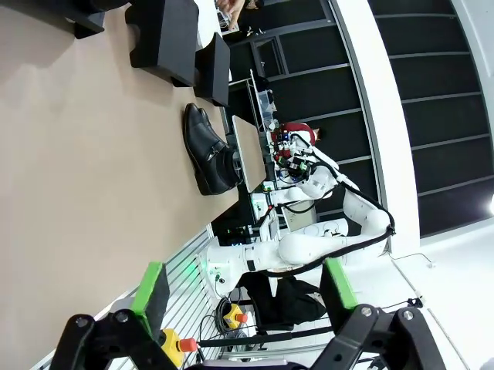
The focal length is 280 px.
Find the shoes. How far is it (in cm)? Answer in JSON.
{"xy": [207, 150], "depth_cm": 75.4}
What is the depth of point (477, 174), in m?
3.777
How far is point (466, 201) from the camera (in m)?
3.893
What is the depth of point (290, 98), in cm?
458.6
